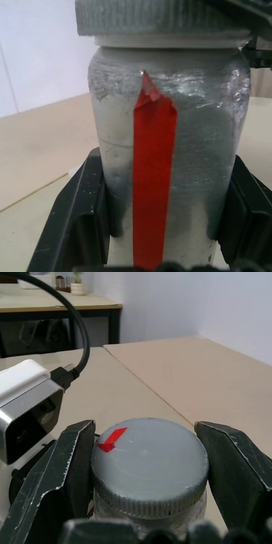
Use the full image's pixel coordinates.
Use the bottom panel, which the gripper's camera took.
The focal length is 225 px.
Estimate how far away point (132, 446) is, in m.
0.09
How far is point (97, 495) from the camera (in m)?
0.08
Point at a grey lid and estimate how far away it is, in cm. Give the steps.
Pixel: (148, 464)
Opposite edges: (92, 468), (208, 468)
Span in pixels = 208 - 92 = 116 px
True span ~ 4.2 cm
Depth = focal length * true span / span in pixels = 225 * 4.2 / 116 = 8.1 cm
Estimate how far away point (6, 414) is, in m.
0.10
